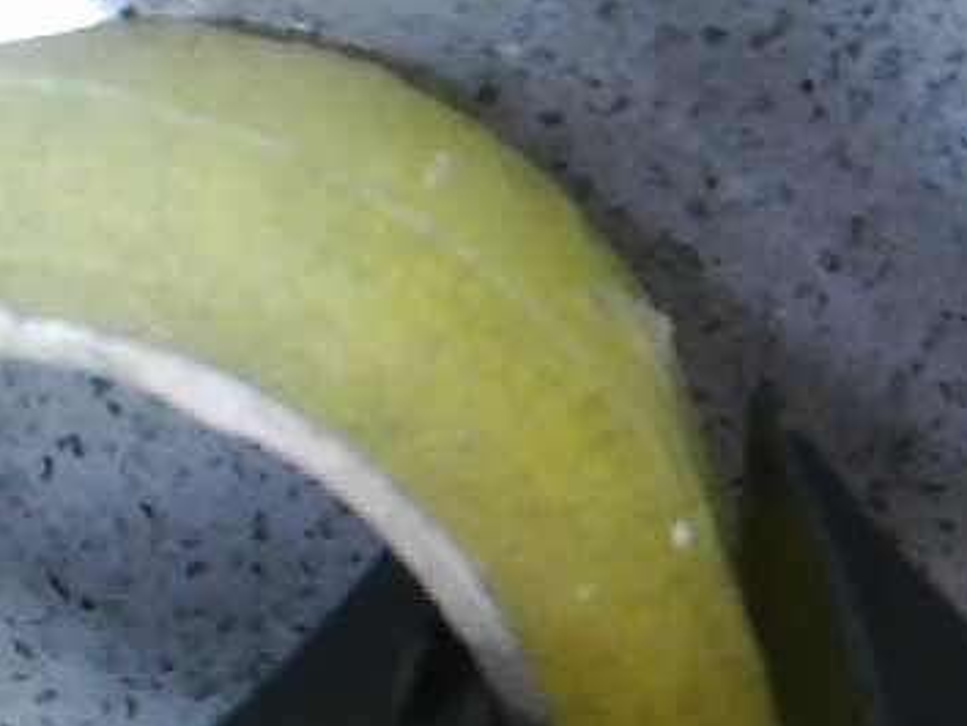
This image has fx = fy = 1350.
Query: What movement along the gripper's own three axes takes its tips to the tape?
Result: 25 millimeters left, then 40 millimeters up, then 23 millimeters back.
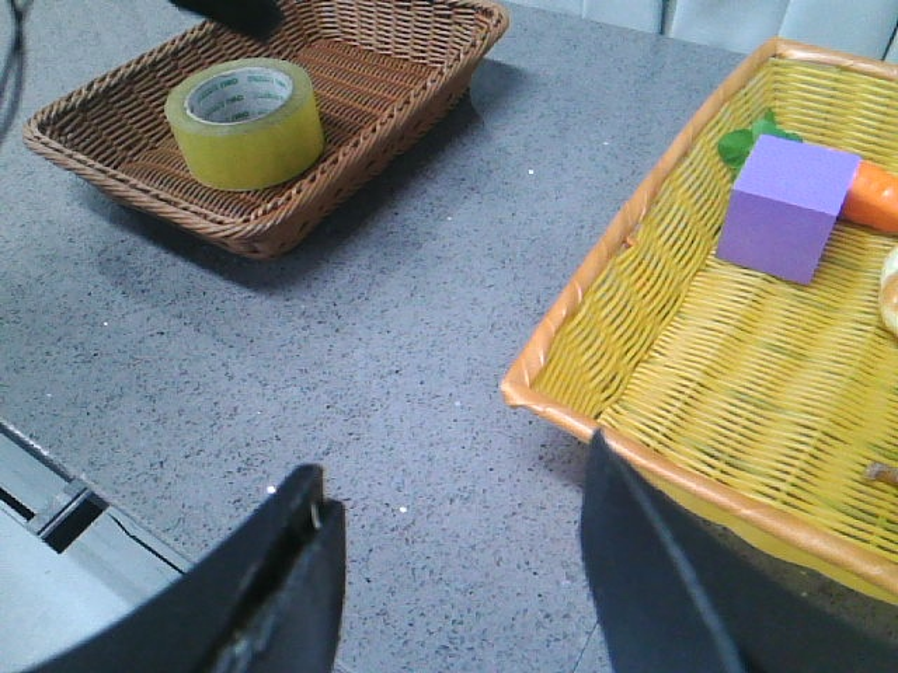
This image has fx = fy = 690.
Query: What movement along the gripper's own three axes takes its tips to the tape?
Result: 149 millimeters left, then 29 millimeters up, then 417 millimeters forward.
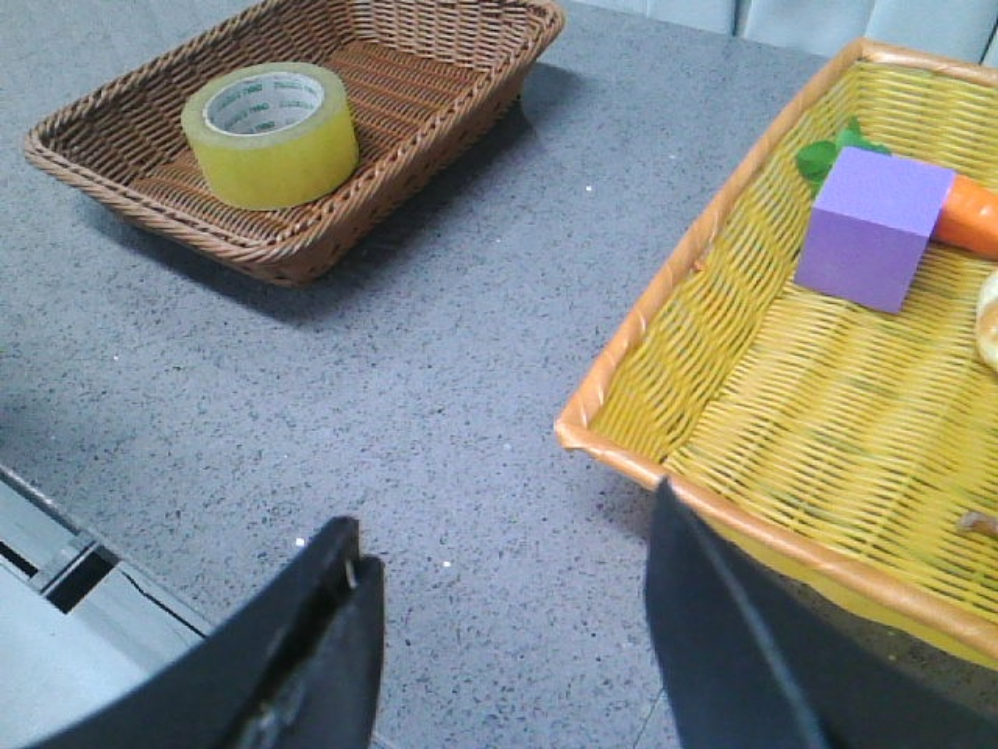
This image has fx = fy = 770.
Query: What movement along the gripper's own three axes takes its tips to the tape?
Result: 159 millimeters left, then 17 millimeters up, then 407 millimeters forward.
